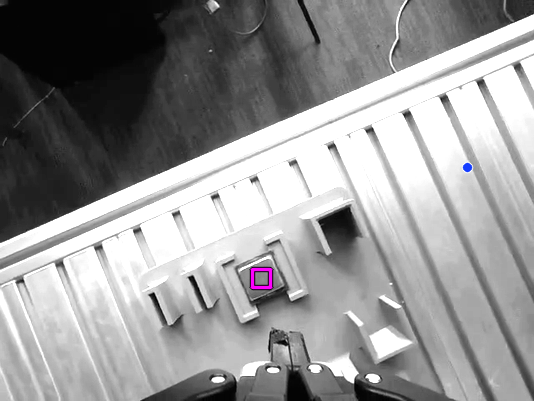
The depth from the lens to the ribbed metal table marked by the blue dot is 12.3 inches.
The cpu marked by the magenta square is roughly 1.3 inches across.
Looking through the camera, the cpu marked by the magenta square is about 11.2 inches away.
